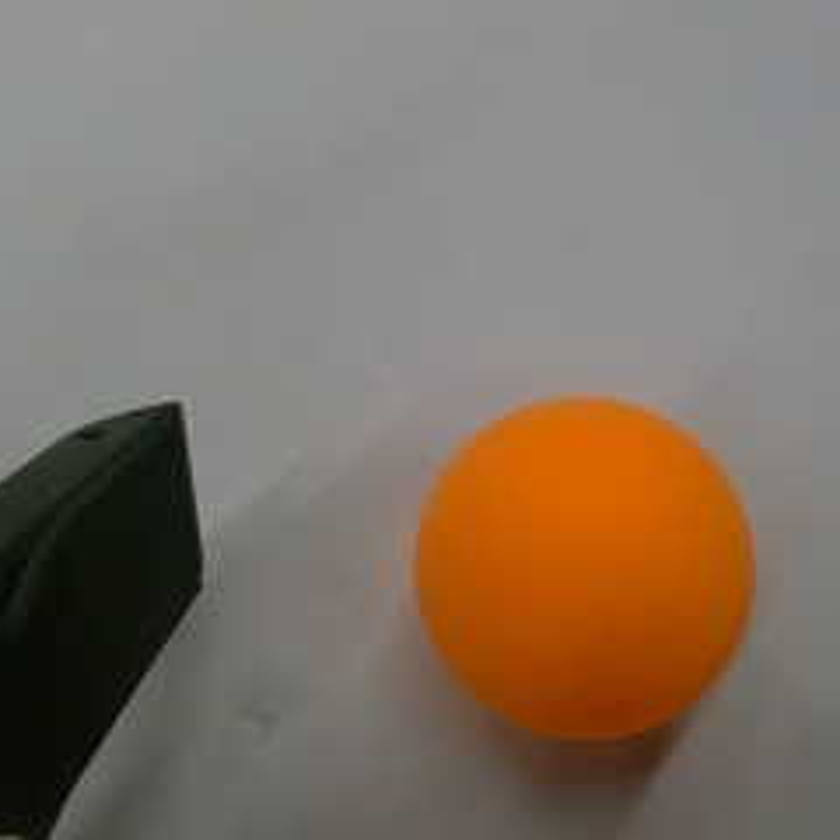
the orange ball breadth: 3.7 centimetres
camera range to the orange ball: 7.7 centimetres
